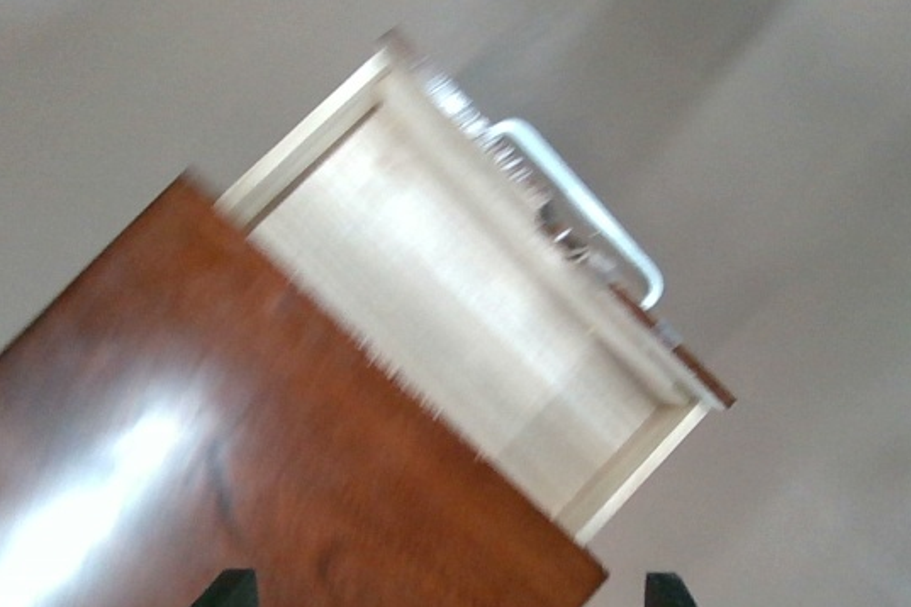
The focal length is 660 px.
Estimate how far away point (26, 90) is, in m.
0.530
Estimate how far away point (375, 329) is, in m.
0.471
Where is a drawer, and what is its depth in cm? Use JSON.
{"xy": [436, 231], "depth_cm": 47.3}
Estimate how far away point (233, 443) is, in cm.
36.7
